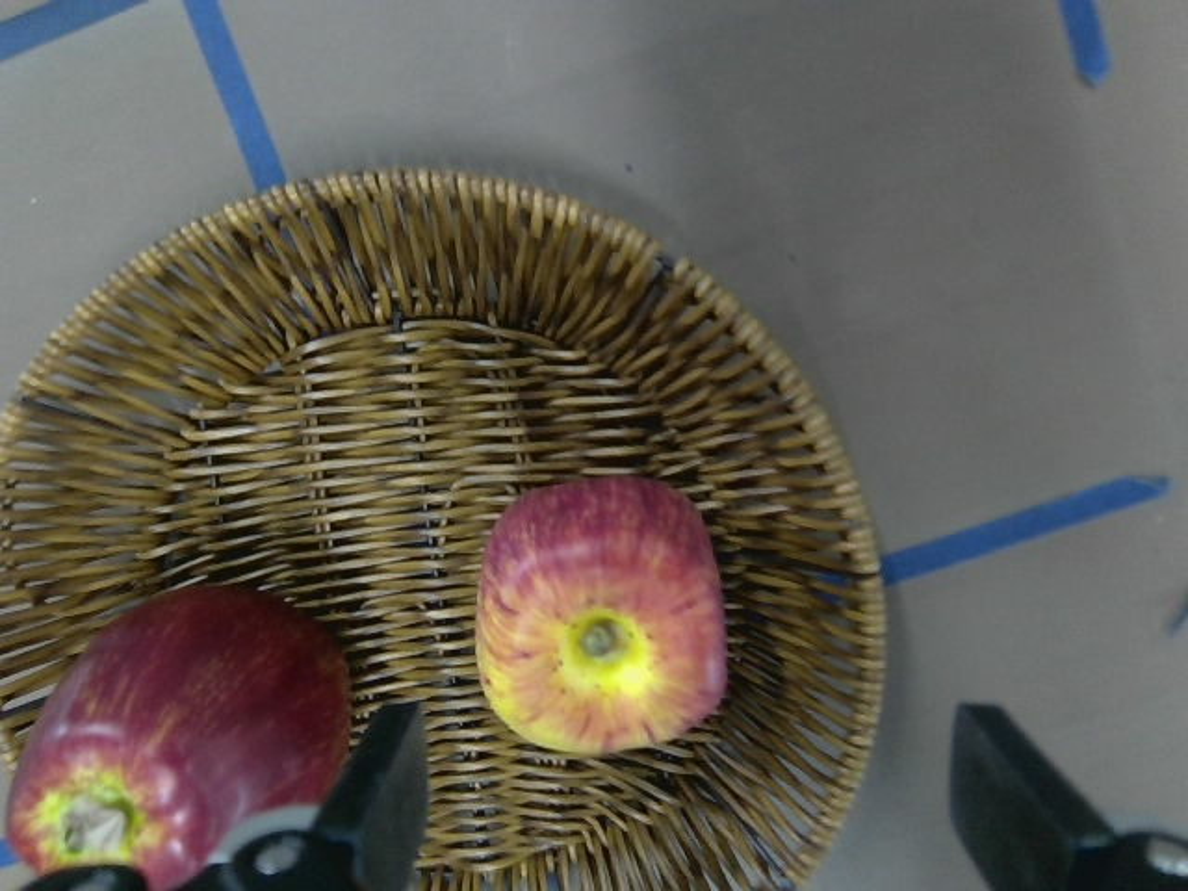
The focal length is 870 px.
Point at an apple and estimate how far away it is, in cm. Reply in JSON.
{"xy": [600, 632], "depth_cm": 21.6}
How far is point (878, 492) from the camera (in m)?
0.278
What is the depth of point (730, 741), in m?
0.280
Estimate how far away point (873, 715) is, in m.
0.245
